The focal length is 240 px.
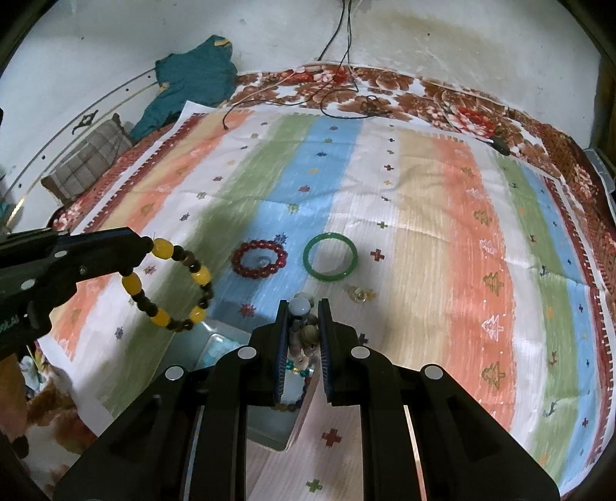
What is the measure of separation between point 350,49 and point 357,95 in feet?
0.85

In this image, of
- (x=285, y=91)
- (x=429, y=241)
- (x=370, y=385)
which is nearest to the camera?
(x=370, y=385)

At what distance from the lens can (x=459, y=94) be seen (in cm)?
58.7

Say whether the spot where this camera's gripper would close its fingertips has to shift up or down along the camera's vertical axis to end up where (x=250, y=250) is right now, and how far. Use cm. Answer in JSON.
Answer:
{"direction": "up", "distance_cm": 3.8}

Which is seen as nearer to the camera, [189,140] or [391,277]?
[391,277]

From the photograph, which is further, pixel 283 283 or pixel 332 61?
pixel 332 61

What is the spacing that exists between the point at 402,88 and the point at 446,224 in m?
0.63

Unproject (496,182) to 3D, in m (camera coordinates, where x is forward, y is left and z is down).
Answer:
(0.402, -0.435, -0.160)

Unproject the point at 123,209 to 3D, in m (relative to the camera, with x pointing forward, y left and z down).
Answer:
(0.433, 0.440, -0.101)

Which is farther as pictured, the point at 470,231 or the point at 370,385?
the point at 470,231

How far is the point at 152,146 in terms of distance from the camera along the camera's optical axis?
2.004 feet

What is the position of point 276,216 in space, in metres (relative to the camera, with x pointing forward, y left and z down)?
(0.372, 0.049, -0.057)

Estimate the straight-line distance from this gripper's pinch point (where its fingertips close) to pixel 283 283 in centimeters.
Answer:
17.8

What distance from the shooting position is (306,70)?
75.3 cm

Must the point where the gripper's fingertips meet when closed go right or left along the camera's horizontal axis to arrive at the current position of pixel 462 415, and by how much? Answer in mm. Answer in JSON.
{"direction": "right", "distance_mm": 45}

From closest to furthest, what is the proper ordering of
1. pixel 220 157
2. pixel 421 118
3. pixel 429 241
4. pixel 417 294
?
pixel 417 294 < pixel 429 241 < pixel 220 157 < pixel 421 118

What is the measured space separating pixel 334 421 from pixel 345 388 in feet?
0.59

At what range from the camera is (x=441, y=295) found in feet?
0.89

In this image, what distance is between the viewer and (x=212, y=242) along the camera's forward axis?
0.35m

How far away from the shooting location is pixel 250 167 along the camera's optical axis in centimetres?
46.2

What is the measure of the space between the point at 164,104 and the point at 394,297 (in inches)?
38.43

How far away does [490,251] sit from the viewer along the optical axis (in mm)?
301

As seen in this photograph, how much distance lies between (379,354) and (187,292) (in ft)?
0.96

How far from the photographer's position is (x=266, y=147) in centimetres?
50.5

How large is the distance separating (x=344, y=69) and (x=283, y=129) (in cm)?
48.4

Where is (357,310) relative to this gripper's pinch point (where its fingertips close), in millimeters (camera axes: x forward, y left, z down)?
(143, -59, 33)

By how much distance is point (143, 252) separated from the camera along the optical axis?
10.2 cm
